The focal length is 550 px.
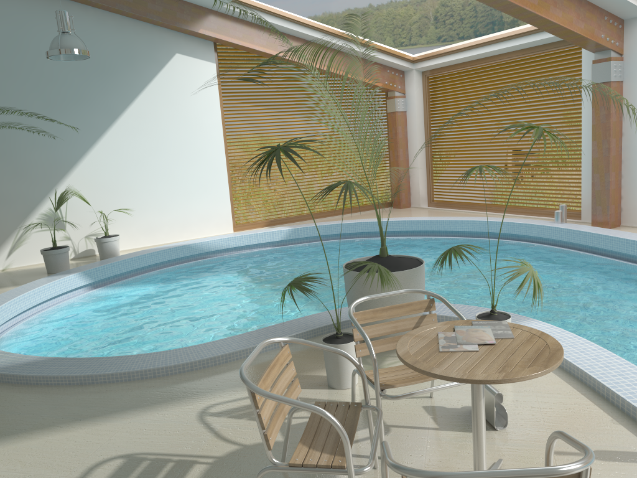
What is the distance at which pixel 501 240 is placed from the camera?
31.2ft

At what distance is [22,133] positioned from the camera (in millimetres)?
8918

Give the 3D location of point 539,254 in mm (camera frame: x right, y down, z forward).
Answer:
(3314, 229, 8289)

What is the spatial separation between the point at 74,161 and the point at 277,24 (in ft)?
14.5

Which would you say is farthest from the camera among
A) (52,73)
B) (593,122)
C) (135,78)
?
(135,78)

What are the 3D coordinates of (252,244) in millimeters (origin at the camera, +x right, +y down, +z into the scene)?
(-1253, 112, 10432)

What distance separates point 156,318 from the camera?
655 centimetres

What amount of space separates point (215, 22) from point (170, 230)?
153 inches

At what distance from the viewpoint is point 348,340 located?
12.2 ft

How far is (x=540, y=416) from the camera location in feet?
10.4

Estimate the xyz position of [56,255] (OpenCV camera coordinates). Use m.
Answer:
(-3.98, 0.25, 8.37)

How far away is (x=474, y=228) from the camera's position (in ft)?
32.2

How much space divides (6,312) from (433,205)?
8841 millimetres

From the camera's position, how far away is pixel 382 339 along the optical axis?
321 cm

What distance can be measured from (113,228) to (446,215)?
6370mm

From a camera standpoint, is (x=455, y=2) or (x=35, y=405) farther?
(x=455, y=2)

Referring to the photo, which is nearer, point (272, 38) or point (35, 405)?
point (35, 405)

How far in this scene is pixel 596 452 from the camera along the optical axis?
9.14ft

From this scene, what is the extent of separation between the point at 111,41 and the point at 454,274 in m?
6.92

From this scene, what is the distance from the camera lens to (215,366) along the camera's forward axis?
4299 millimetres

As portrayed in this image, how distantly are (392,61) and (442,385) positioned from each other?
9.98 m

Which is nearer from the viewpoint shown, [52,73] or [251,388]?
[251,388]

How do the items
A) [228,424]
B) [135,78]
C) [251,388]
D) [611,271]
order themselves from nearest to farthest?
[251,388] < [228,424] < [611,271] < [135,78]
